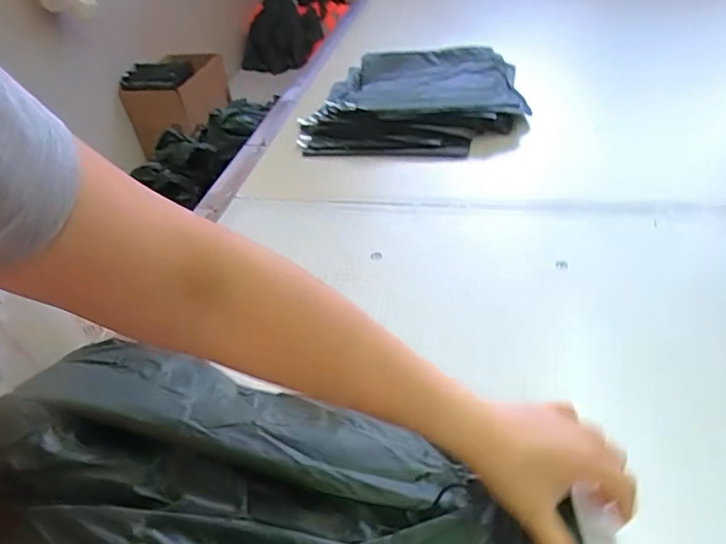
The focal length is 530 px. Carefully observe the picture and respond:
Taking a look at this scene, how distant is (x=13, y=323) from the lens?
142.4 centimetres

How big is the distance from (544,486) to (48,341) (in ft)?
4.861

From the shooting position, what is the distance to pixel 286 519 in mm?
382

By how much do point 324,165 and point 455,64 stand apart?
1.255 feet

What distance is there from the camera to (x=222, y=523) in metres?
0.368

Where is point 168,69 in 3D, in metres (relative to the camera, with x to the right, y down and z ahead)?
(-0.851, -0.888, 2.341)

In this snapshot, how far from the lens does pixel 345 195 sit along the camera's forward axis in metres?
0.766

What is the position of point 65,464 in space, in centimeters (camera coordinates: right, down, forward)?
(-21.9, 14.2, 39.6)

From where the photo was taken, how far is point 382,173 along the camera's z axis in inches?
31.81

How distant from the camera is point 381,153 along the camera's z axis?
860 mm

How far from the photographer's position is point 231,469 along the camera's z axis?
410mm

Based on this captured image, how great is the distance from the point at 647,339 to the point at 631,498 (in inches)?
11.53

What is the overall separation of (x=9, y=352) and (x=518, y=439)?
1476mm

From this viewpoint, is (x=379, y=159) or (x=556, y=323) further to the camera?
(x=379, y=159)

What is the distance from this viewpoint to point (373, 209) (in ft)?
2.411

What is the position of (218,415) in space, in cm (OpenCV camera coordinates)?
(-11.7, 11.6, 43.2)

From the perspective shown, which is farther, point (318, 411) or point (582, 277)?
point (582, 277)

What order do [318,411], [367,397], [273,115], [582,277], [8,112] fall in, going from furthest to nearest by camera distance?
[273,115] → [582,277] → [318,411] → [367,397] → [8,112]

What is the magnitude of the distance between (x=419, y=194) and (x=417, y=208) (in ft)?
0.098

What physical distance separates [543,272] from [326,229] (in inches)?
11.35

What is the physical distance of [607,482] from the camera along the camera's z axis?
0.353 metres

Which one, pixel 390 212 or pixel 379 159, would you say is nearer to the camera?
pixel 390 212

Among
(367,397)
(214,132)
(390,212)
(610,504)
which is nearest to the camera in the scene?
(367,397)
